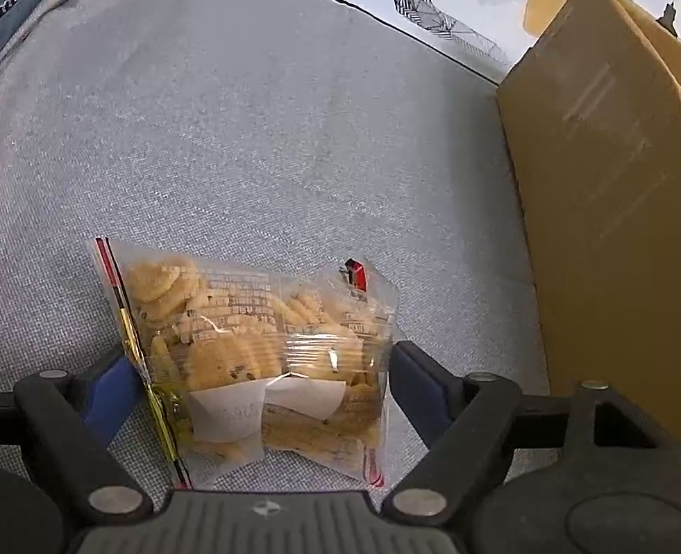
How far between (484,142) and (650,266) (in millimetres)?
166

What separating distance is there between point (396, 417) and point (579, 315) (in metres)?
0.119

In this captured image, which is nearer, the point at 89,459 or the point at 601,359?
the point at 89,459

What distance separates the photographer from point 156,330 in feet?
0.406

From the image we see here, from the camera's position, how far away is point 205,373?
4.61 inches

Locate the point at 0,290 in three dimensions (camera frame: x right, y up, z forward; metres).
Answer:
(-0.113, -0.007, 0.146)

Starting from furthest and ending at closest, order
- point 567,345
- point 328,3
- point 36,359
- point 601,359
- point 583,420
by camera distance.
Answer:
point 328,3, point 567,345, point 601,359, point 36,359, point 583,420

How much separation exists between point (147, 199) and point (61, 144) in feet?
0.152

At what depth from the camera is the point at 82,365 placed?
14.9cm

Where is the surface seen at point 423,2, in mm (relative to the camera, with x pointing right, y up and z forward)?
(86, 255, 435)

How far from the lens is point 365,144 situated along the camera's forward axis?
276 millimetres

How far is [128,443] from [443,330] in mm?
146

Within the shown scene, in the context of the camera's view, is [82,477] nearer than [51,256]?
Yes

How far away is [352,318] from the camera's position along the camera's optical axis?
143 mm

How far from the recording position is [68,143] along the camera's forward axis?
0.625ft

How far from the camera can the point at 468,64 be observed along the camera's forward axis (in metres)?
0.393

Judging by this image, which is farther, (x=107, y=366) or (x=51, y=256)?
(x=51, y=256)

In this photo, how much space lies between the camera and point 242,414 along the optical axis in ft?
0.391

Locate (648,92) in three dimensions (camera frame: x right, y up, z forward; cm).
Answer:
(16.4, 8.9, 22.0)

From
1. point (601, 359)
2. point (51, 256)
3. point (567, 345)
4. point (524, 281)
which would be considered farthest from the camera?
point (524, 281)

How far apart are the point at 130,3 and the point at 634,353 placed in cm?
32.9

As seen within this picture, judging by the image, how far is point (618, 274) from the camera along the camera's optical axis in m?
0.222

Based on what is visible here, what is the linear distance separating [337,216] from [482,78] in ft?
0.781
